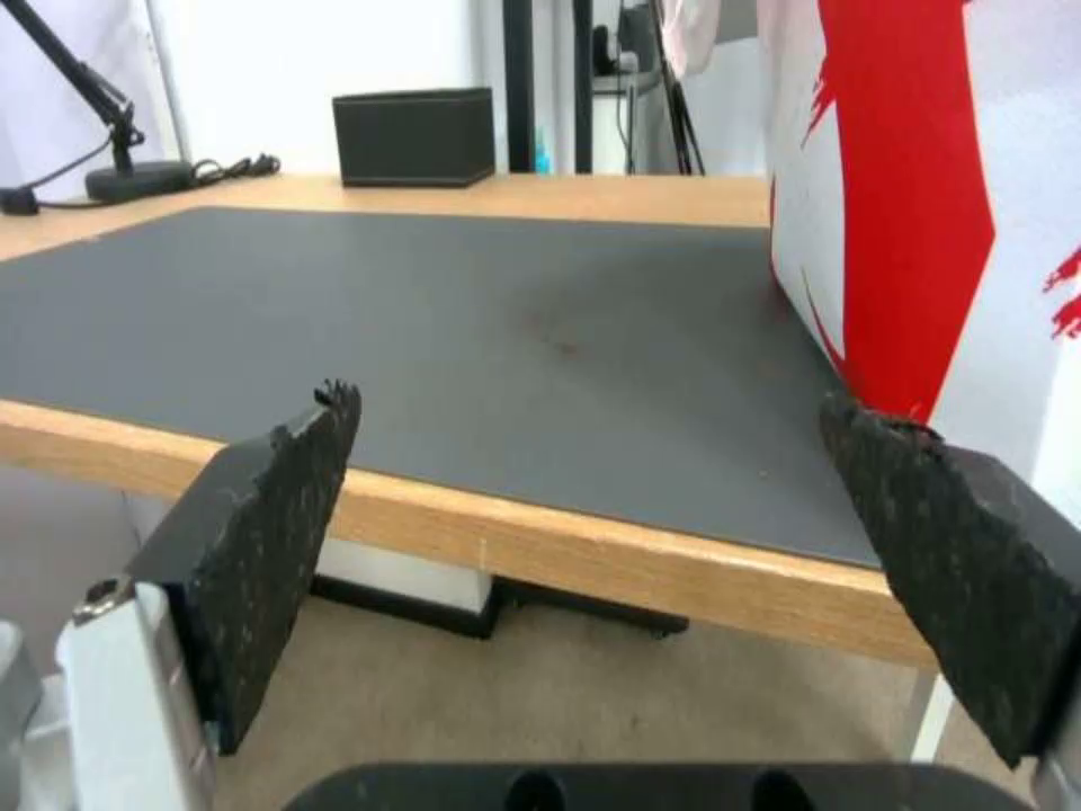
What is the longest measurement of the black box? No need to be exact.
about 22 centimetres
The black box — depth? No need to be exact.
about 75 centimetres
